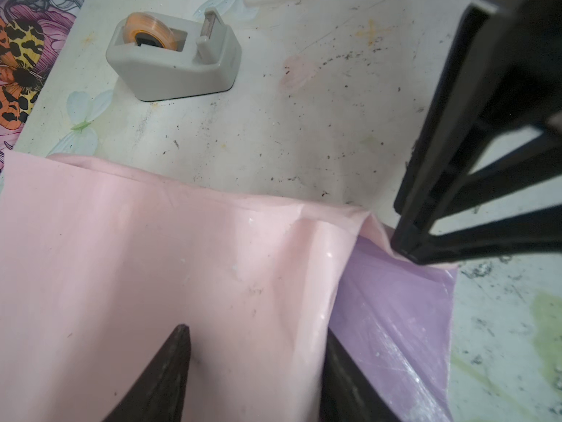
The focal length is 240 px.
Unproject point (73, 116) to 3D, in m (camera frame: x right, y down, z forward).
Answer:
(-0.254, -0.108, 0.268)

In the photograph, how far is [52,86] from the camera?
0.976 feet

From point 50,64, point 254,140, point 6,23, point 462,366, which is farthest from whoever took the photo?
point 50,64

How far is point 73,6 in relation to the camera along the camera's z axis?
36.3cm

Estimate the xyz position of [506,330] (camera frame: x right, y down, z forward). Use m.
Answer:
(0.111, 0.055, 0.139)

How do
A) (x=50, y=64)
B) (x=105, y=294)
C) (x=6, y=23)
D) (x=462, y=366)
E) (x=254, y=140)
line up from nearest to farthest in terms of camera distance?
(x=105, y=294) → (x=462, y=366) → (x=254, y=140) → (x=6, y=23) → (x=50, y=64)

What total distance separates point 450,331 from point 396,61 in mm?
174

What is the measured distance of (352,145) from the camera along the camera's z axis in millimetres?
183

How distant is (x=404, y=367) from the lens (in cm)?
13.5

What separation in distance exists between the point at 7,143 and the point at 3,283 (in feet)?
1.054

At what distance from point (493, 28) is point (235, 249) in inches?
3.70

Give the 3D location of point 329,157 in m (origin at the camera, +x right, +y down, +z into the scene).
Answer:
(0.035, -0.037, 0.184)

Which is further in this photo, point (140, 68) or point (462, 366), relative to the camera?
point (140, 68)

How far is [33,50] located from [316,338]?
1.711 ft

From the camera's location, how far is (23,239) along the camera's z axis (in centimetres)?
13.0

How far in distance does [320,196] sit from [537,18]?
0.131m

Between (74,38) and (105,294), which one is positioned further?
(74,38)

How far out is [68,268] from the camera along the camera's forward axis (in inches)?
4.76

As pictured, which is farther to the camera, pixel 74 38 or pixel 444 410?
pixel 74 38

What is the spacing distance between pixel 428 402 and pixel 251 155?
174 mm

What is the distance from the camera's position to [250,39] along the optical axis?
0.774 ft

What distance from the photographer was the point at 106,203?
0.129 meters

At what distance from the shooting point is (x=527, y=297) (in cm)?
14.2
